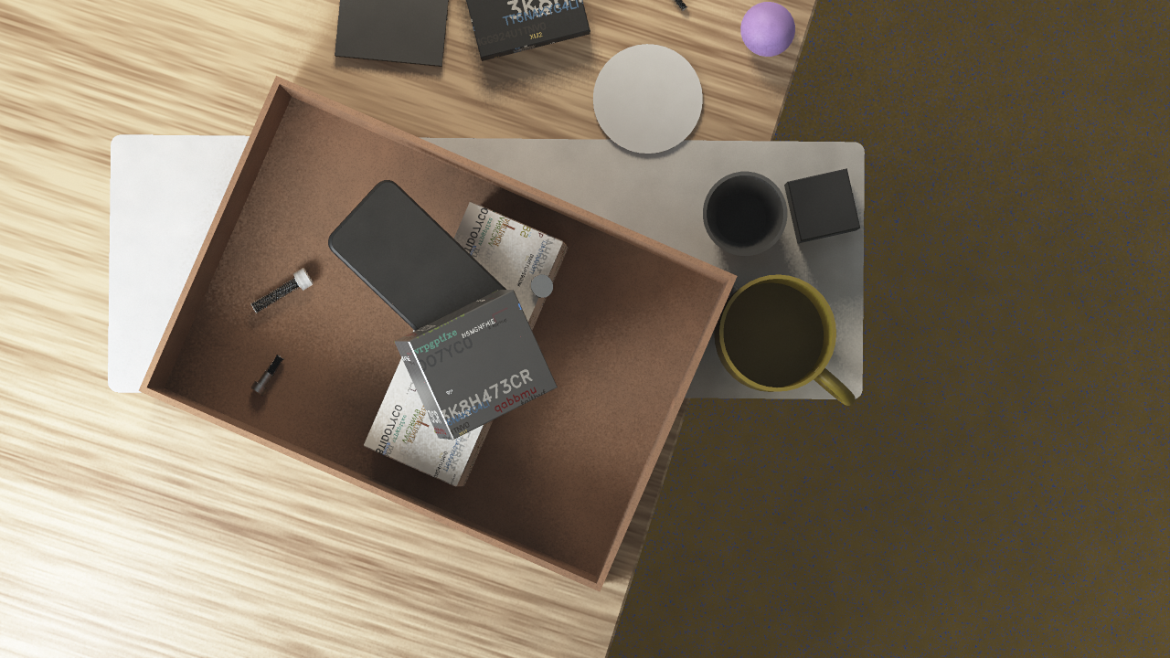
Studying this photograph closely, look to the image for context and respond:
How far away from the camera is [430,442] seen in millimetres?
2819

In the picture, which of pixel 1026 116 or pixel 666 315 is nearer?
pixel 666 315

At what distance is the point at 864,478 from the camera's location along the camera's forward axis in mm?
3572

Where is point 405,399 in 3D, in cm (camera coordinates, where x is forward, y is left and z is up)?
(282.2, 13.8, -5.4)

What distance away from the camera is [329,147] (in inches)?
113.74

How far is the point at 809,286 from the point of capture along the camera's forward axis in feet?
9.135

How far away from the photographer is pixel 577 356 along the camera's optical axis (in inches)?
113.62

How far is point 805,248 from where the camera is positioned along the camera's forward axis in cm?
289.1

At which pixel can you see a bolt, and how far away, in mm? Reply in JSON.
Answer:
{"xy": [266, 376], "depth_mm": 2875}

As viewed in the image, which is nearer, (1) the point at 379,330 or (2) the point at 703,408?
(1) the point at 379,330

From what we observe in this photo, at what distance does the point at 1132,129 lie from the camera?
3579mm

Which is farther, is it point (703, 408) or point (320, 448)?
point (703, 408)

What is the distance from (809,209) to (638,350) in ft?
0.579

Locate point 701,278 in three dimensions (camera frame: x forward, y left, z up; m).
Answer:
(2.887, -0.092, 0.040)

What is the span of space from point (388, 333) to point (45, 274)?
275 millimetres

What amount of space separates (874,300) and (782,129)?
0.620ft

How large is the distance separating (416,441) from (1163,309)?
3.382 feet

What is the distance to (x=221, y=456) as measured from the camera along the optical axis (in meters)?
2.887

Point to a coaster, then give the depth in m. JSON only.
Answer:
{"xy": [647, 99], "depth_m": 2.889}
